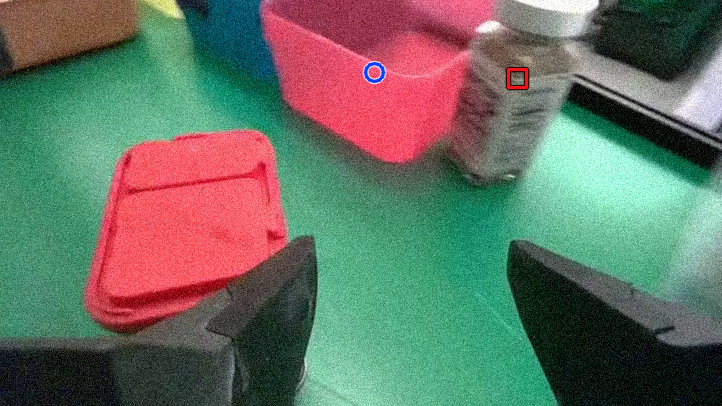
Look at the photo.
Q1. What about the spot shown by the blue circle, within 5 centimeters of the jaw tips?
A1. No

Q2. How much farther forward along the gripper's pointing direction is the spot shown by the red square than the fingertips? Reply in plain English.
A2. The remaining forward travel before the fingers are even with the spot shown by the red square is 10.2 centimeters.

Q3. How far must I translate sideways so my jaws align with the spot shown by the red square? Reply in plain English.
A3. Compared with the fingertips, the spot shown by the red square sits off to the side by 5.5 centimeters to the right.

